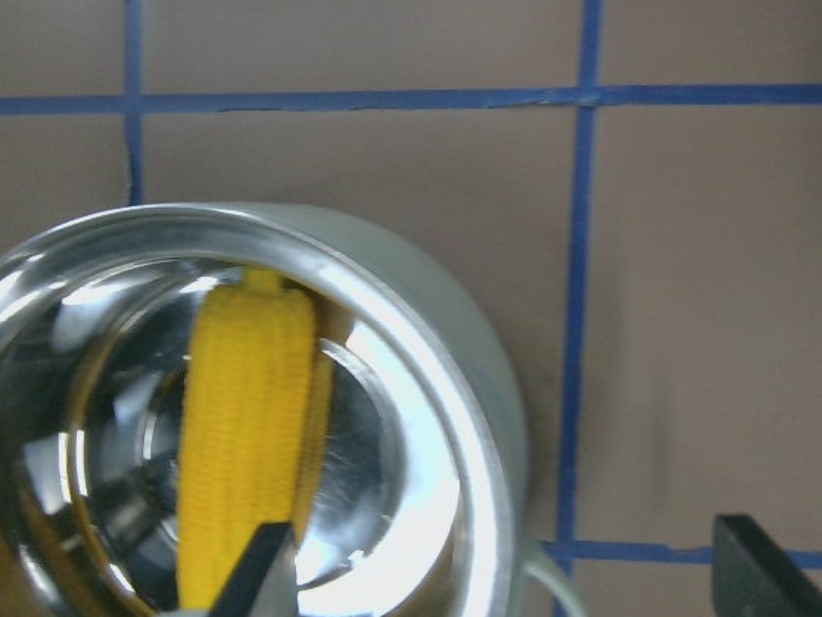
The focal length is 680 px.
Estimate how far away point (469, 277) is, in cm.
35.7
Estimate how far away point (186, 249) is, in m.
0.233
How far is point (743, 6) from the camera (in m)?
0.335
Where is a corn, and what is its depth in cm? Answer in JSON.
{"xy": [258, 392], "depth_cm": 27.8}
